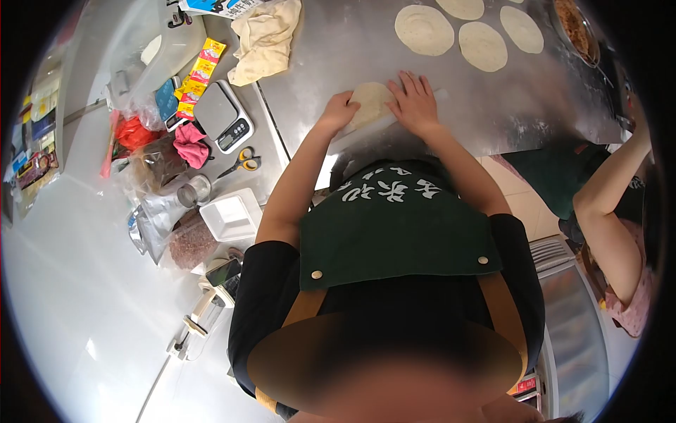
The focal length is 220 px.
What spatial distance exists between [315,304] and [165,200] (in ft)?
2.236

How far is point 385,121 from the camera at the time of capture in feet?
1.488

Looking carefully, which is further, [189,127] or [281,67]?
[189,127]

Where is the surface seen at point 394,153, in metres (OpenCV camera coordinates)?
(0.154, -0.159, 0.491)

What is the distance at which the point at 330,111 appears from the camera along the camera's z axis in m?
0.375

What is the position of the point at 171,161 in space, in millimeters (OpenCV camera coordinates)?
(-548, -198, 575)

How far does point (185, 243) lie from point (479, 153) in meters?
0.927

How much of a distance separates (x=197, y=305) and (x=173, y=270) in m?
0.174

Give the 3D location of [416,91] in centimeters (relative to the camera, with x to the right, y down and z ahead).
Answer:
(17.8, -26.2, 36.3)

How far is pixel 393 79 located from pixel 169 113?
68.7cm

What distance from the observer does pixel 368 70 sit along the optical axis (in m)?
0.395

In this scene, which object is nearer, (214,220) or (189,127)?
(189,127)

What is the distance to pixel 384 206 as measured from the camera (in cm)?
27.8

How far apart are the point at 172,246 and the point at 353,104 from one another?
77.5 cm

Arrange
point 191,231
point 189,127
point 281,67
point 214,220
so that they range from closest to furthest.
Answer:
point 281,67 → point 189,127 → point 191,231 → point 214,220

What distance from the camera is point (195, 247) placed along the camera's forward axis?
658mm

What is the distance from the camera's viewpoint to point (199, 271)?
780mm

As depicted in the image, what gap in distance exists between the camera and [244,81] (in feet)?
1.427

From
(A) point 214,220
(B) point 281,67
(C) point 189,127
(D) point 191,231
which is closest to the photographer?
(B) point 281,67

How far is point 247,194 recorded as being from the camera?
2.042ft

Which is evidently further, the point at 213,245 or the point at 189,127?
the point at 213,245

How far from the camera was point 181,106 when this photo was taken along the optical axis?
468 millimetres

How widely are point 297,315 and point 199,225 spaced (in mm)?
658
